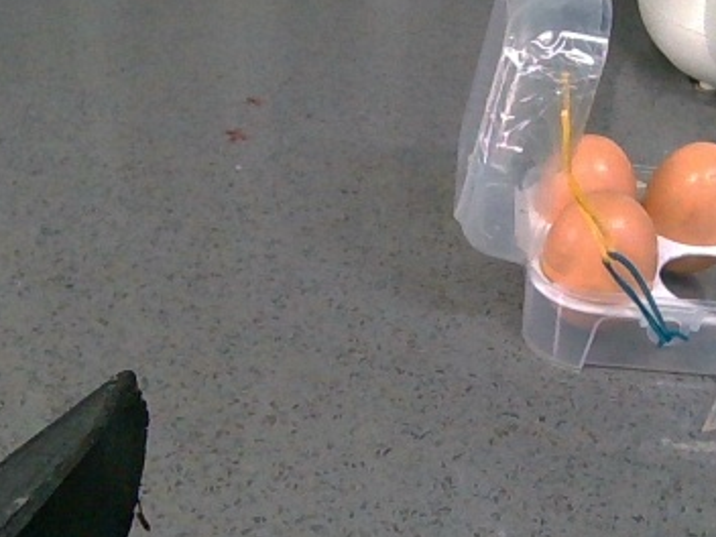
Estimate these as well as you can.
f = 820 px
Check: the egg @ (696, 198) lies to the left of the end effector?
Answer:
No.
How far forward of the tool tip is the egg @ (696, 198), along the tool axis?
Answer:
212 mm.
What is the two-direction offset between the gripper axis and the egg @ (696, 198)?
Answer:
110 mm right / 82 mm down.
